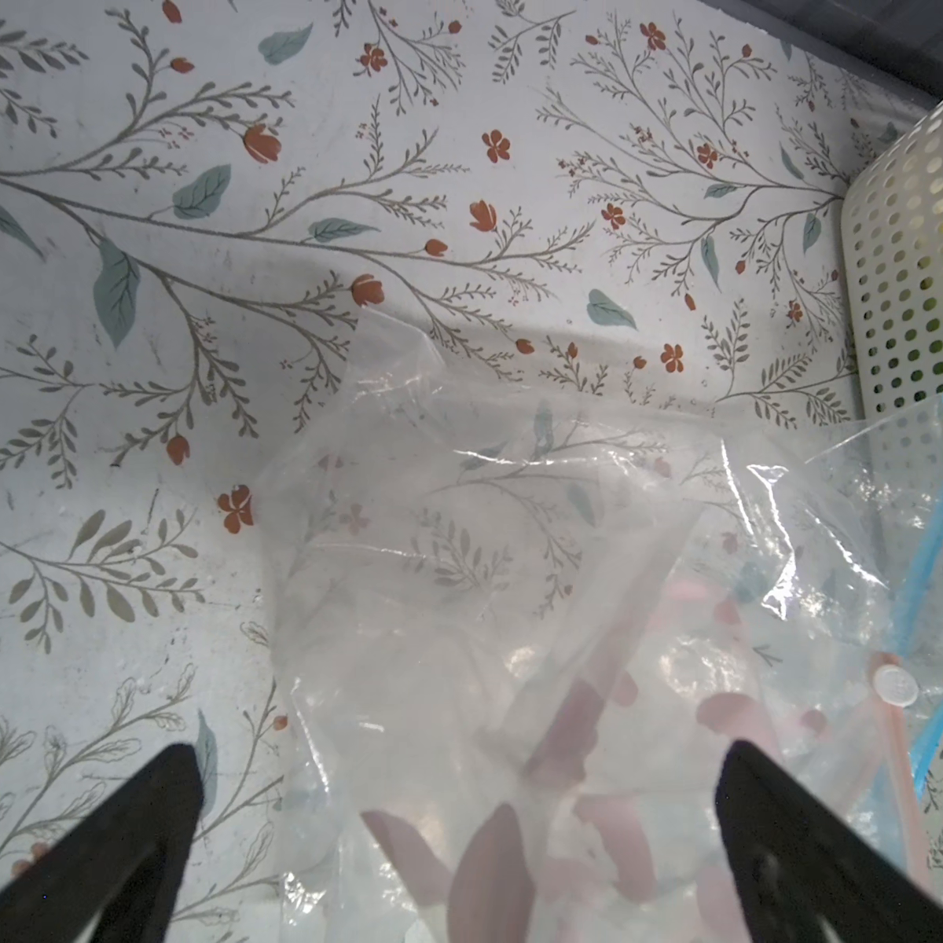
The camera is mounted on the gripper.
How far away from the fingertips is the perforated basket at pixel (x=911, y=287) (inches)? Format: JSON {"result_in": 14.3}
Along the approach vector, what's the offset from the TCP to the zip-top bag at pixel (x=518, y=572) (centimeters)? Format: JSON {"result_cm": 13.5}
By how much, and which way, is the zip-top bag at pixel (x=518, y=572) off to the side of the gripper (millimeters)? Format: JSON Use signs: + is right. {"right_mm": 29}
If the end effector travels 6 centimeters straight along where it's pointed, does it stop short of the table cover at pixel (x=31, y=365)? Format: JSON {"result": true}
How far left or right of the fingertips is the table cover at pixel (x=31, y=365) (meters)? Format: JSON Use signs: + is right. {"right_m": -0.154}
